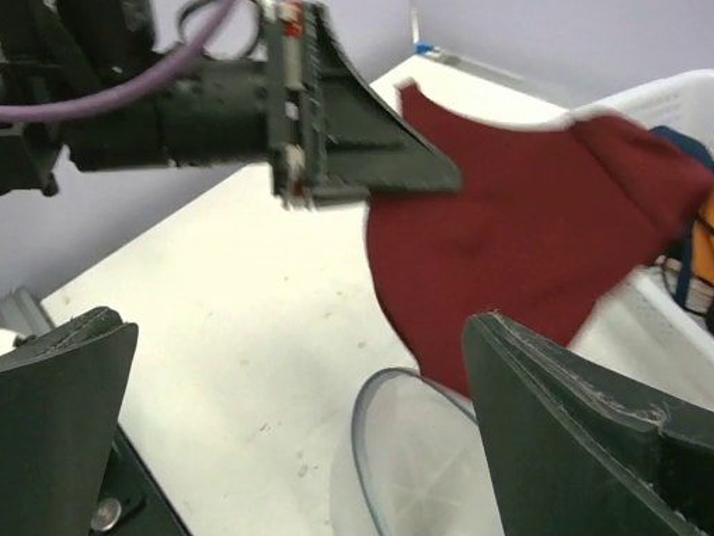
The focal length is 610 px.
- the spot at pixel (361, 190) camera range (centimetres): 31.1
- depth reading for the spot at pixel (652, 10) (centimetres): 71.7
- estimated depth of the spot at pixel (138, 379) (centimetres): 65.7
- the spot at pixel (675, 89) camera distance (centimetres): 68.9
- shallower of the spot at pixel (540, 261) and the spot at pixel (44, 427): spot at pixel (44, 427)
